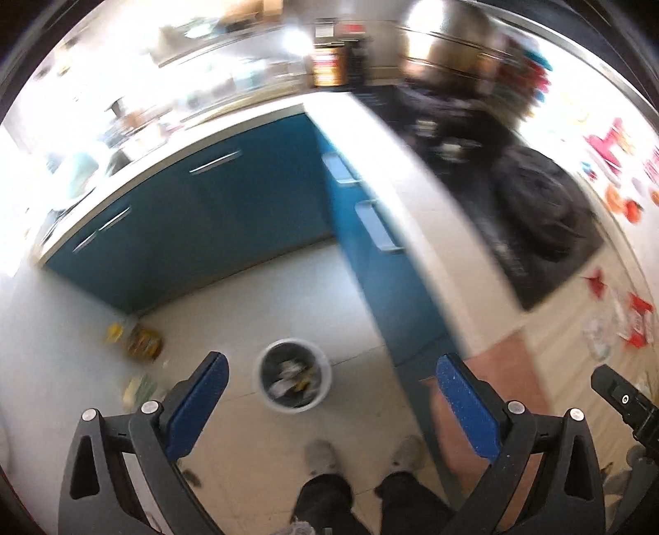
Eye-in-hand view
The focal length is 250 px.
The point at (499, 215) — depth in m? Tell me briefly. The depth is 0.350 m.
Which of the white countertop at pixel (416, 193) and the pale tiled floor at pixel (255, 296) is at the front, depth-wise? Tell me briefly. That would be the white countertop.
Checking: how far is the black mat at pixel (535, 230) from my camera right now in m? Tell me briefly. About 0.328 m from the camera.
